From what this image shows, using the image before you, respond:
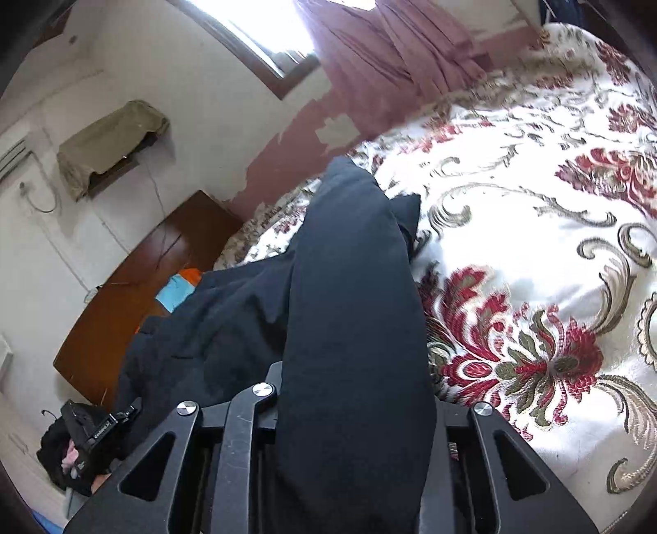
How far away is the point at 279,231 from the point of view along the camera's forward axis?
0.638 meters

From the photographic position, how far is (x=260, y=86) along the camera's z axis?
0.968m

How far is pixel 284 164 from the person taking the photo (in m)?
1.282

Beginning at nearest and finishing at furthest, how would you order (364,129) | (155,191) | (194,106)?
(364,129)
(194,106)
(155,191)

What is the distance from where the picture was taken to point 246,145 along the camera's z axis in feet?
4.120

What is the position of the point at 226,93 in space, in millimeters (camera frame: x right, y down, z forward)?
(-581, -1036, 1028)

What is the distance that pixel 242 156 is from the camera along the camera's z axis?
132.0 cm

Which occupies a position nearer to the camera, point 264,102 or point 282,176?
point 264,102

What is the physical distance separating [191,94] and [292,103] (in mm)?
726

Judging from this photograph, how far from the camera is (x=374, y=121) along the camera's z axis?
3.006 feet

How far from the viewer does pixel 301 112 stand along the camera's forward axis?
103.2 cm

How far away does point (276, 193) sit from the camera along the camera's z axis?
4.739ft

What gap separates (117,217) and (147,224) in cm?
22.3

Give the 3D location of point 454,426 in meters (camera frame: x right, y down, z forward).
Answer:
(0.040, 0.047, 0.064)

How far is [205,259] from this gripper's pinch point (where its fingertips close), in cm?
150.2

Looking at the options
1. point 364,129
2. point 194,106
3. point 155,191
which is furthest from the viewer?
point 155,191

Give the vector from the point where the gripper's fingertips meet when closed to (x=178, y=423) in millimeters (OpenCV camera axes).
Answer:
(-48, 8, -71)

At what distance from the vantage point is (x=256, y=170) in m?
1.369

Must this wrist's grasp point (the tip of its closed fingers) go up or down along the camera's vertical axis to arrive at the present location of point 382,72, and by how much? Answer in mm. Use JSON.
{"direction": "up", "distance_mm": 843}

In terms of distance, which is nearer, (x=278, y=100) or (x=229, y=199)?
(x=278, y=100)

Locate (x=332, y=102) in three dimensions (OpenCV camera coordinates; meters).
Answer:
(0.010, -0.809, 0.948)

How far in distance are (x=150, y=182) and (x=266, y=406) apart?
1848mm

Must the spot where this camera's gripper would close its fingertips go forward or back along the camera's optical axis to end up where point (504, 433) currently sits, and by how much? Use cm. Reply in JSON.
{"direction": "back", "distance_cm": 7.7}

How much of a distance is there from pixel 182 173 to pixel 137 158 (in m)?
0.390

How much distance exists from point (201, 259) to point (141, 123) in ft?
3.657

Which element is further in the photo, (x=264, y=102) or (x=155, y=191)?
(x=155, y=191)

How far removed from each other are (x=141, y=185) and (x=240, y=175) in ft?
2.346
